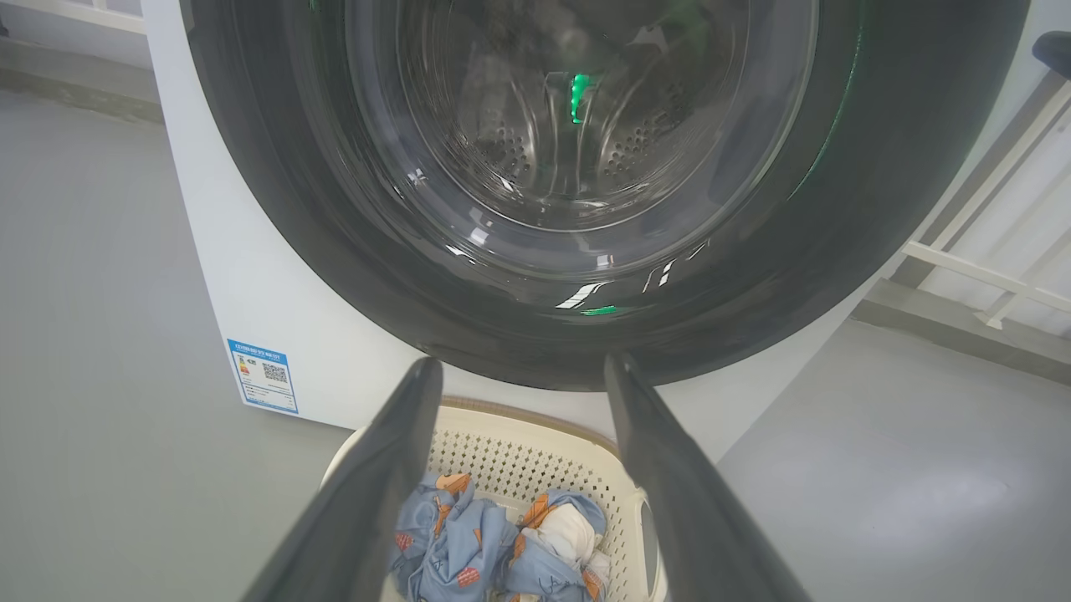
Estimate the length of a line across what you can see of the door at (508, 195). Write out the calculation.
Physical size ≈ 46.1 cm
Endpoints: (255, 195), (939, 195)
Size in the image = 939 - 255 = 684 px
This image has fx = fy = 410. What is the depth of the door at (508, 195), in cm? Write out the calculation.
Depth = focal length · physical size / size in the image = 410 · 46.1 / 684 = 27.6 cm
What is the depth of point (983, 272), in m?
1.253
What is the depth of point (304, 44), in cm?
26.1
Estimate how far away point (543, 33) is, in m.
0.291
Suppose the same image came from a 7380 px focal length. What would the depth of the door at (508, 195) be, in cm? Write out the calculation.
Depth = focal length · physical size / size in the image = 7380 · 46.1 / 684 = 497.4 cm
